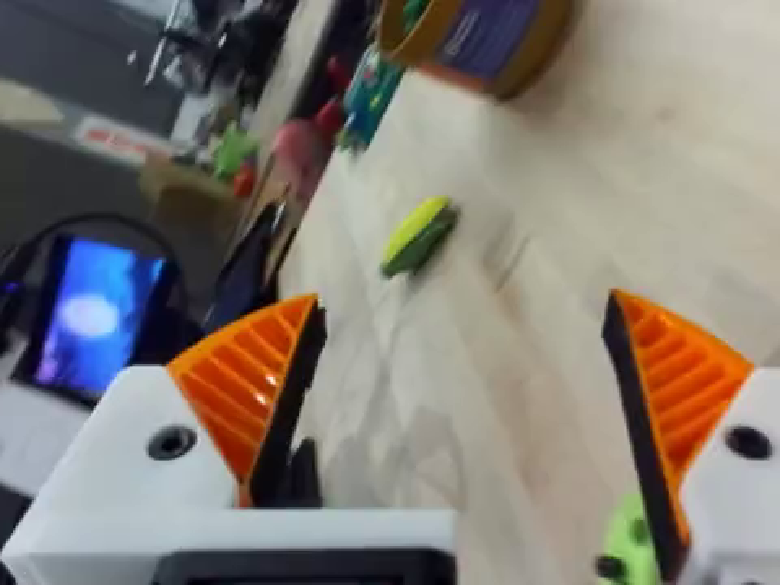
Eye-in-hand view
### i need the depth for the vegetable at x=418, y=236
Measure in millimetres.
approx. 496 mm

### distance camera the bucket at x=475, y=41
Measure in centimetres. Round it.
approx. 43 cm

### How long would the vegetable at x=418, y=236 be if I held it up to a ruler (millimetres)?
approx. 87 mm

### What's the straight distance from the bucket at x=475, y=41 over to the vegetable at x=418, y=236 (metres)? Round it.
approx. 0.16 m

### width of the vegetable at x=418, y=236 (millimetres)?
approx. 38 mm

